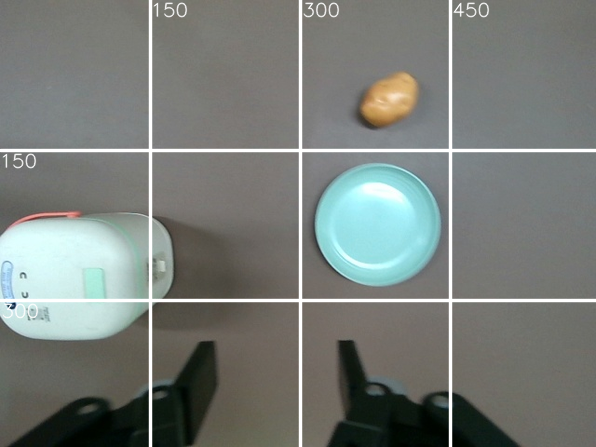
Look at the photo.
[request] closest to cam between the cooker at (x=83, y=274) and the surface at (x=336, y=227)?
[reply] the cooker at (x=83, y=274)
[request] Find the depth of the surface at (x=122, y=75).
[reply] 0.599 meters
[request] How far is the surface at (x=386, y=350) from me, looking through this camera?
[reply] 0.622 meters
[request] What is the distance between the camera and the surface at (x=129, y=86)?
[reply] 0.600 meters
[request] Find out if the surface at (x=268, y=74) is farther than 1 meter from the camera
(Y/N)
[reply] N
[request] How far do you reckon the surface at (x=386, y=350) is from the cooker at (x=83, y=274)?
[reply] 0.483 meters
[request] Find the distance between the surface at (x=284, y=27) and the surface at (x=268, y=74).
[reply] 0.078 meters
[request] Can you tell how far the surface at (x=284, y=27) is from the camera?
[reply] 0.579 meters
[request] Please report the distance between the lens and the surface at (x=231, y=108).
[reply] 0.595 meters
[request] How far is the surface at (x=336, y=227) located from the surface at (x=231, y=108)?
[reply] 0.264 meters
